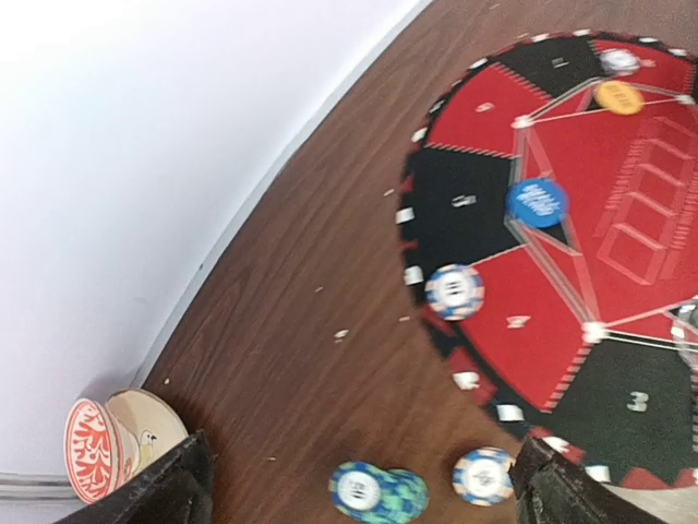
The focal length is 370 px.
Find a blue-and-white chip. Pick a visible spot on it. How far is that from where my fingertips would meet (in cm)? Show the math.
Where the fingertips would meet: pixel (363, 463), depth: about 9.3 cm
Blue-and-white chip: pixel (454, 288), depth: about 27.4 cm
Ahead = object depth - fingertip depth = 27.4 - 9.3 = 18.1 cm
Right of the fingertips: about 7.1 cm
Down from the fingertips: about -4.1 cm
Distance = sqrt(ahead^2 + right^2 + down^2) = sqrt(18.1^2 + 7.1^2 + (-4.1)^2) = 19.9 cm
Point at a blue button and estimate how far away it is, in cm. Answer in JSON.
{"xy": [537, 201], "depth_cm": 28.1}
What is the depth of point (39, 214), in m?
0.24
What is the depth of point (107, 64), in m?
0.23
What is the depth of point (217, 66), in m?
0.31
